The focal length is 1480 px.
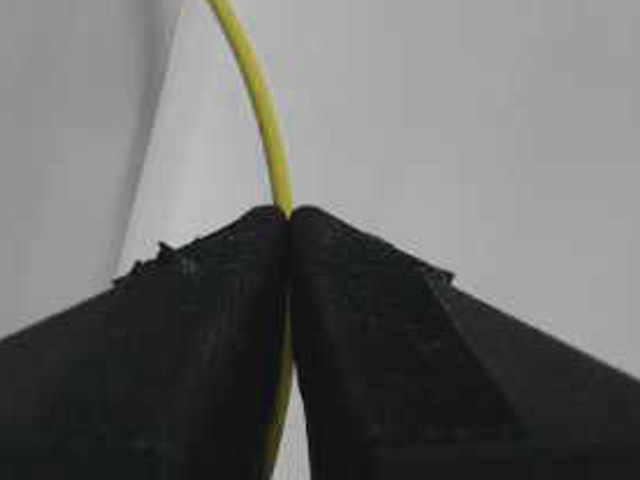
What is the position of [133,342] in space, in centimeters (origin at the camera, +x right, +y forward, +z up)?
(-1.3, 10.0, -0.7)

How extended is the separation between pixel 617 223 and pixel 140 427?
0.487 ft

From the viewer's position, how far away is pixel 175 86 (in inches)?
7.70

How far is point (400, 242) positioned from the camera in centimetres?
21.4

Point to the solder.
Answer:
(226,17)

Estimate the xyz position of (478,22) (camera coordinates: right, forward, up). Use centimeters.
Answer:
(2.2, 20.5, 3.0)

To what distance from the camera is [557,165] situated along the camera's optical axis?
0.700 ft

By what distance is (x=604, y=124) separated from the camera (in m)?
0.212

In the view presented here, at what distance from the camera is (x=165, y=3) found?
0.185 meters

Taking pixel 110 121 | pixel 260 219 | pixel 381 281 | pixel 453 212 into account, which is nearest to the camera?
pixel 381 281

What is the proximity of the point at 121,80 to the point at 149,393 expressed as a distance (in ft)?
0.343

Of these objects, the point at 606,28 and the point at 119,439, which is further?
the point at 606,28

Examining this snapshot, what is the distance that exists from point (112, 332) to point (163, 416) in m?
0.022

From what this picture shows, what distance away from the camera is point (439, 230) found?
21.4 cm

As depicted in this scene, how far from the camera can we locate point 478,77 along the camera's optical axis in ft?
0.681

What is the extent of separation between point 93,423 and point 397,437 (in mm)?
17

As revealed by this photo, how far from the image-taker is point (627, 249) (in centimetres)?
21.8
